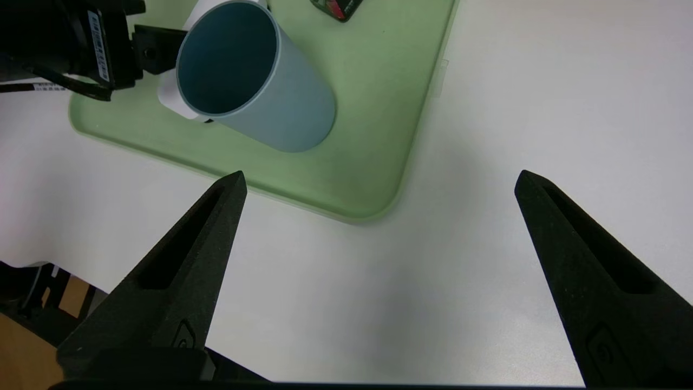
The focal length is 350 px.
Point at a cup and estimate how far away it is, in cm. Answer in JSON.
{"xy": [249, 63], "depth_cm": 25.2}
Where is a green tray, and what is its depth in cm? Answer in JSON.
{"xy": [371, 53], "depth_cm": 28.8}
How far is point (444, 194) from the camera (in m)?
0.258
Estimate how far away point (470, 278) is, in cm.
24.5
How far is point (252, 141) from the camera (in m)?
0.314
